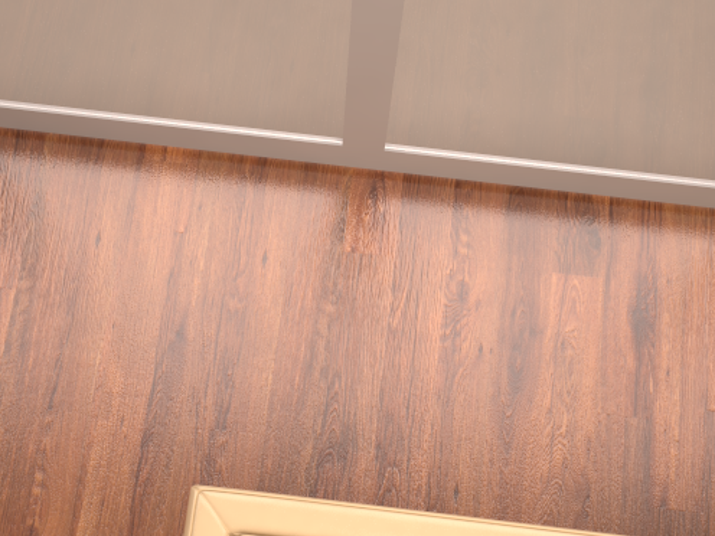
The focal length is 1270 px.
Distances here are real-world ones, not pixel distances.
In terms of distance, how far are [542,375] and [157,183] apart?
3.36ft

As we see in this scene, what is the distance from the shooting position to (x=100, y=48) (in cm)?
275

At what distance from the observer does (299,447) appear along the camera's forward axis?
285 cm

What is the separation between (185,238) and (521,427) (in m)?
0.91

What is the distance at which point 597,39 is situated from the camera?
2.54 m

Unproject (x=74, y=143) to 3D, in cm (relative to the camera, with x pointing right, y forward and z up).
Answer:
(-69, 313, 30)

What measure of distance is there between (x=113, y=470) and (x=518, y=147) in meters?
1.17

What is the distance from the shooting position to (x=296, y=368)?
115 inches

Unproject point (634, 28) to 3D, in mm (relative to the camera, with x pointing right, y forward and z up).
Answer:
(523, 2490, 449)

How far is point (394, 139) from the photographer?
2.97 meters

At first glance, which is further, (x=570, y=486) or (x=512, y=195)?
(x=512, y=195)

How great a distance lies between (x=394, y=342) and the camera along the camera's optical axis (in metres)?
2.96

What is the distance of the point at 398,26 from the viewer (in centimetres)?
255

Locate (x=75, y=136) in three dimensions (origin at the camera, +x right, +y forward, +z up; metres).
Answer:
(-0.69, 3.13, 0.32)

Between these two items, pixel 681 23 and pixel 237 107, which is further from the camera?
pixel 237 107

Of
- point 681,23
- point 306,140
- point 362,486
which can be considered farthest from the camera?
point 306,140

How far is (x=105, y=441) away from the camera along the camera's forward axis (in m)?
2.84

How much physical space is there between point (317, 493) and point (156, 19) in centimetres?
107

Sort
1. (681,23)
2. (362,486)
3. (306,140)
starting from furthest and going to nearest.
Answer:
(306,140) > (362,486) > (681,23)

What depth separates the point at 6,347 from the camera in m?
2.91

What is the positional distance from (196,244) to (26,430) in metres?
0.59

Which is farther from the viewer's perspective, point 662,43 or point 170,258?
point 170,258

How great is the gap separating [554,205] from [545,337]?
34cm
